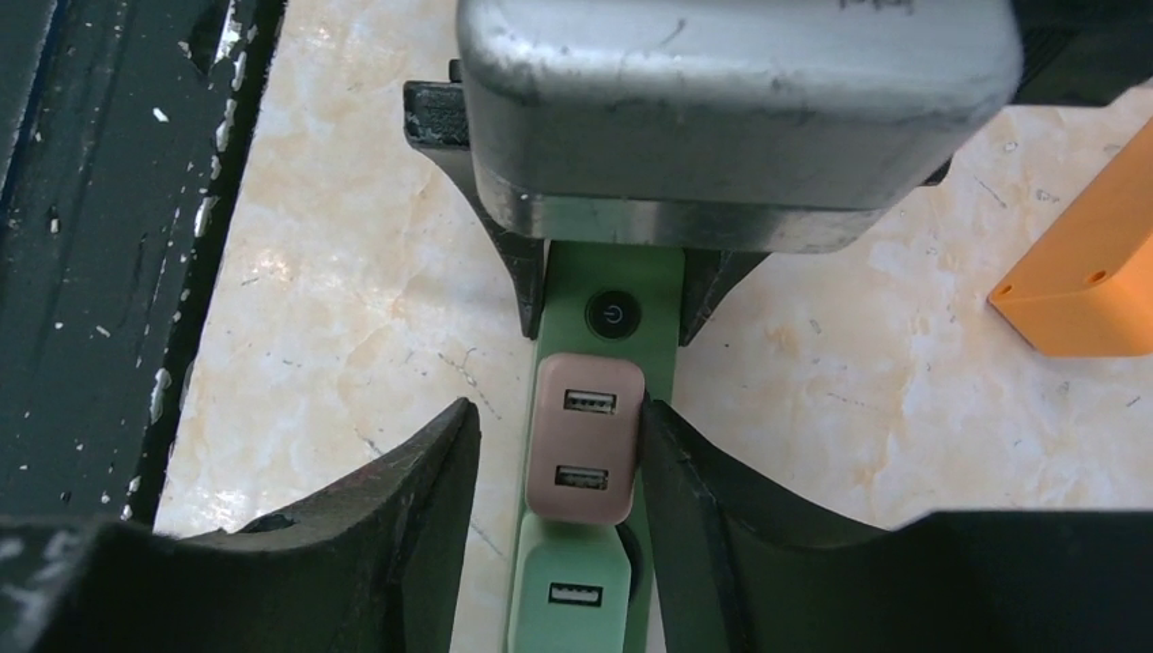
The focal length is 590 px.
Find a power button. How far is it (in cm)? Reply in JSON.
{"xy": [613, 309], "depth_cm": 18.8}
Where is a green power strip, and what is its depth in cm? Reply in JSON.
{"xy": [566, 551], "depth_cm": 13.7}
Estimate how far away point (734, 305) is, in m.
0.224
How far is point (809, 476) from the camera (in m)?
0.223
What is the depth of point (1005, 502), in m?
0.228
